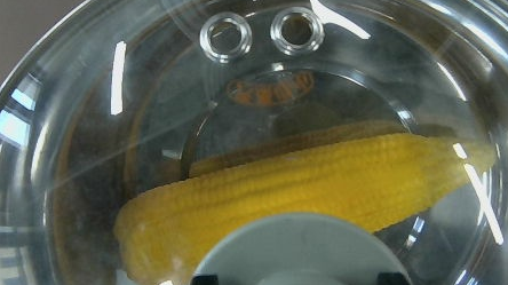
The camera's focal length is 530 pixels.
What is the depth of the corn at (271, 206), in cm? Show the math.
True size ≈ 16.8 cm
Endpoints: (121, 249), (488, 146)
Size in the image = √((488 − 121)² + (249 − 146)²) = 381 px
Depth = focal length × true size ÷ size in the image = 530 × 16.8 ÷ 381 = 23.4 cm
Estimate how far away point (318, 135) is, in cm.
24.7
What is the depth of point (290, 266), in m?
0.147
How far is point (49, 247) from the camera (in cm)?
21.9
